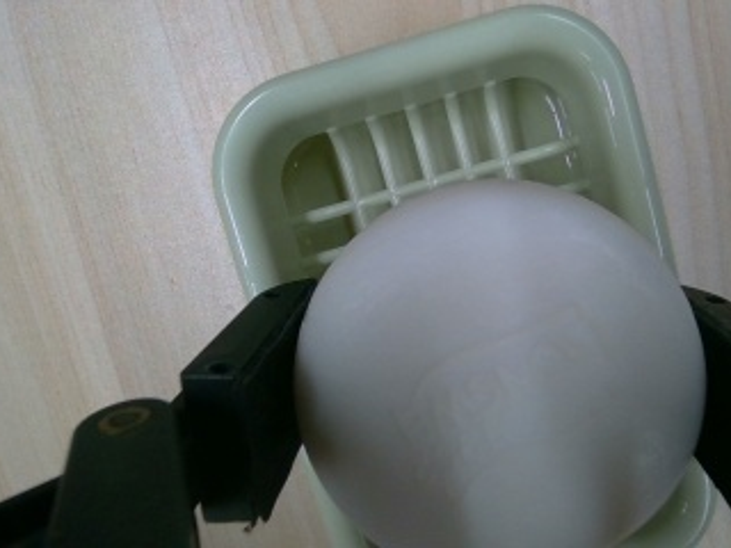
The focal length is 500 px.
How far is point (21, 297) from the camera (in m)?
0.136
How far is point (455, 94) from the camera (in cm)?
10.6
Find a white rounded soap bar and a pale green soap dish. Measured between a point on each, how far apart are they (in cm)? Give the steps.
White rounded soap bar: at (501, 371), depth: about 6.2 cm
Pale green soap dish: at (494, 97), depth: about 11.1 cm
Offset across the image: about 5.2 cm
Depth offset = 11.1 - 6.2 = 4.9 cm
Total distance = sqrt(offset across the image^2 + depth offset^2) = sqrt(5.2^2 + 4.9^2) = 7.1 cm
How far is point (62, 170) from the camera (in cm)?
13.1
